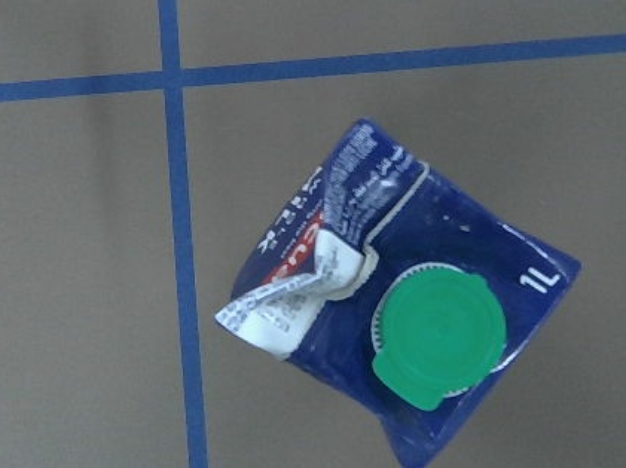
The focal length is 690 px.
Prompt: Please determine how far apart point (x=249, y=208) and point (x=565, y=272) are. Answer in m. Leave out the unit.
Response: 0.214

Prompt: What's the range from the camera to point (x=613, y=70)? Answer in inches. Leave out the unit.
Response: 14.6

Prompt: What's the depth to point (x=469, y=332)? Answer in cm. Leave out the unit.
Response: 17.4

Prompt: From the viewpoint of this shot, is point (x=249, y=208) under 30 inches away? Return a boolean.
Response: true

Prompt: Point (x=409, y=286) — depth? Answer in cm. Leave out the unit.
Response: 17.6

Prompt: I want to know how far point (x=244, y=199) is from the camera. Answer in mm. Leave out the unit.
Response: 371

